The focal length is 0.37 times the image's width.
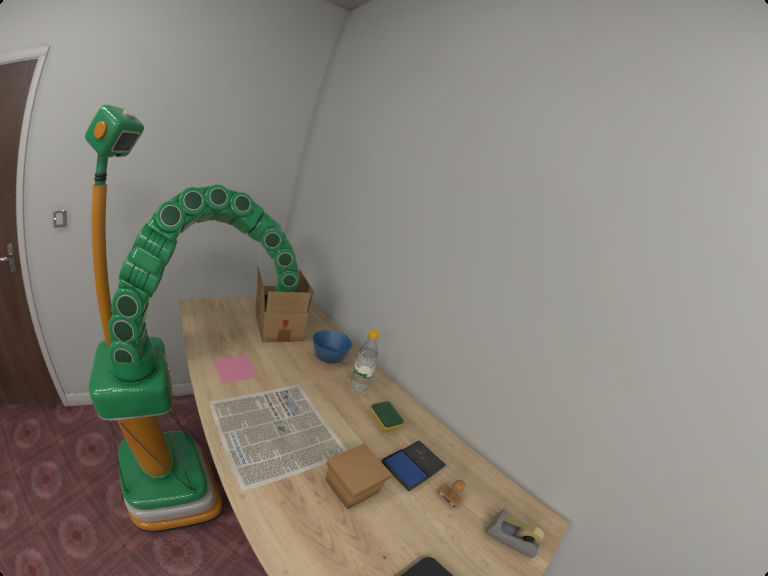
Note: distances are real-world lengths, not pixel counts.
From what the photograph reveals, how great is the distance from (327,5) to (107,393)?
2072 mm

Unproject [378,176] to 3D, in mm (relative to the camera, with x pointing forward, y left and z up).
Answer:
(1019, 21, 416)

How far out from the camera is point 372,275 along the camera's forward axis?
1064 millimetres

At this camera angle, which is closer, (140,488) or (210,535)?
(140,488)

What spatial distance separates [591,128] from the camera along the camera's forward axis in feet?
1.539

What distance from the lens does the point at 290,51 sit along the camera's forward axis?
1.121m

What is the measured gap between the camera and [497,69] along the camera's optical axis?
2.034 feet

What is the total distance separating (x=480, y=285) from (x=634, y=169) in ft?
1.618

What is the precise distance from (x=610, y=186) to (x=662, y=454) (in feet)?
2.036

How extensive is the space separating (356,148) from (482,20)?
72.8 cm

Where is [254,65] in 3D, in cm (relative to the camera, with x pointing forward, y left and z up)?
(105.5, 66.2, 113.7)

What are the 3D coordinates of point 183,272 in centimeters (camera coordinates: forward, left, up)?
(130.5, 109.4, 8.5)

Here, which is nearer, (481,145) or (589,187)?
(589,187)

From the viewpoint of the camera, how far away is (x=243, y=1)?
0.807m

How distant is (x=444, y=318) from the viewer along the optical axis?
827 millimetres

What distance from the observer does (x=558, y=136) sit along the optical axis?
1.756 ft

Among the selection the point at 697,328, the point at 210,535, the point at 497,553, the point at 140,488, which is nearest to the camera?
the point at 697,328

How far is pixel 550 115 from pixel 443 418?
36.12 inches

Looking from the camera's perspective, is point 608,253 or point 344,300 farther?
point 344,300

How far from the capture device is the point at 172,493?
28.66 inches

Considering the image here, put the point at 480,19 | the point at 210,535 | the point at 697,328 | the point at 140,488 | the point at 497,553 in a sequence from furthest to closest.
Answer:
the point at 210,535 > the point at 140,488 > the point at 480,19 > the point at 497,553 > the point at 697,328

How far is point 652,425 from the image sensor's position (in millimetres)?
381

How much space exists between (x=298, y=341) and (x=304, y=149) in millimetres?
1082
